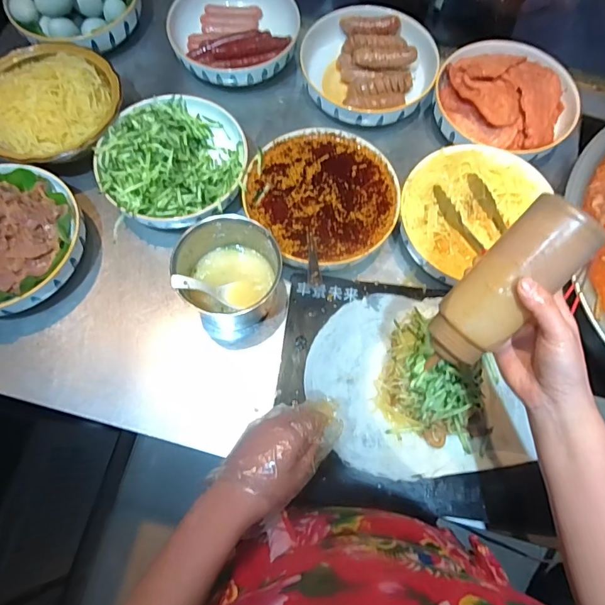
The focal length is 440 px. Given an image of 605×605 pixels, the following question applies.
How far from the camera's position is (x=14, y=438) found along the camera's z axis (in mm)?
758

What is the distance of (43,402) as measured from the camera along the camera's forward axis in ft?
1.935

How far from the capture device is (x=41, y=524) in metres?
0.907

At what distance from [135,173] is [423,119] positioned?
0.498m

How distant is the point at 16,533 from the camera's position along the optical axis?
824mm

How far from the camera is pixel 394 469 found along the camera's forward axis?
1.807ft

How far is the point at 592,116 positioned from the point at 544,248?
0.611m

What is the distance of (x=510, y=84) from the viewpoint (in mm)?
707

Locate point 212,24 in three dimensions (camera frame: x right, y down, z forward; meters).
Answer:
(-0.166, -0.515, 0.824)

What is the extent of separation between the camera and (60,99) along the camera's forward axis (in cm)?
67.1

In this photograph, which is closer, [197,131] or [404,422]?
[404,422]

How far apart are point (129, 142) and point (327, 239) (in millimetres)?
319

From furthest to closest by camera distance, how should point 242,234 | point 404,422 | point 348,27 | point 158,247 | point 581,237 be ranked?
1. point 348,27
2. point 158,247
3. point 242,234
4. point 404,422
5. point 581,237

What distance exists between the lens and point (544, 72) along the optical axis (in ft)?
2.407

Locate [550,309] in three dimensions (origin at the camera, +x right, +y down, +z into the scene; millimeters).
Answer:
(201, 6, 361)

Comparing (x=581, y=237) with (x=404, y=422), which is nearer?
(x=581, y=237)

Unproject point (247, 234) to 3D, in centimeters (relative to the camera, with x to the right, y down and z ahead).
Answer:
(-7.7, -9.5, 62.6)

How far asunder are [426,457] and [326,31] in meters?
0.726

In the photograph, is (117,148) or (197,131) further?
(197,131)

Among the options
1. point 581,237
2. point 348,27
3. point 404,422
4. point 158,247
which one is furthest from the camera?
point 348,27

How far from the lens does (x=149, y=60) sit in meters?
0.882

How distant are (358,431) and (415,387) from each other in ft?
0.302

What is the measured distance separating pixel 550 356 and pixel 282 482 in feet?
0.841
